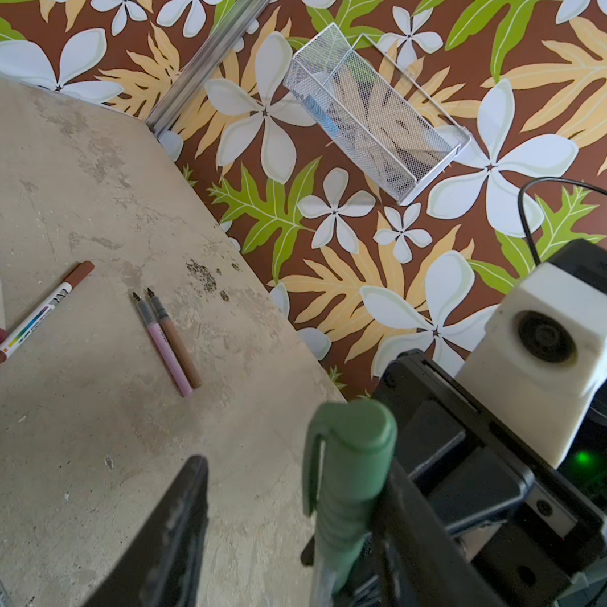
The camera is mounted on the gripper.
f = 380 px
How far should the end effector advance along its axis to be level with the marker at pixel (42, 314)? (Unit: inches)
Still 8.1 in.

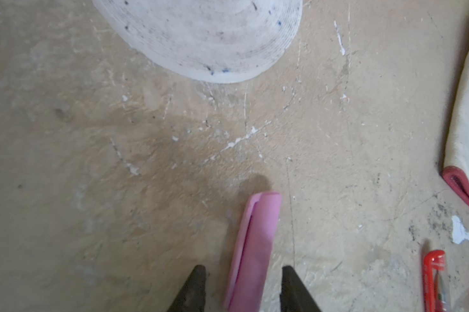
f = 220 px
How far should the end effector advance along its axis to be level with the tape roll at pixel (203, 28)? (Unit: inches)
Still 2.4 in.

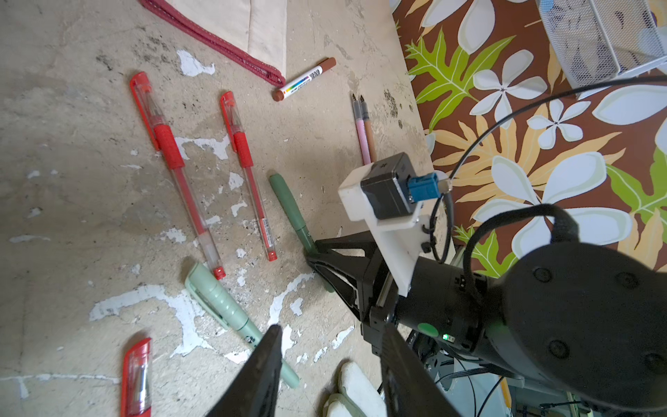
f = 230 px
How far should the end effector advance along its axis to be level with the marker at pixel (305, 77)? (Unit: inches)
Still 10.1 in.

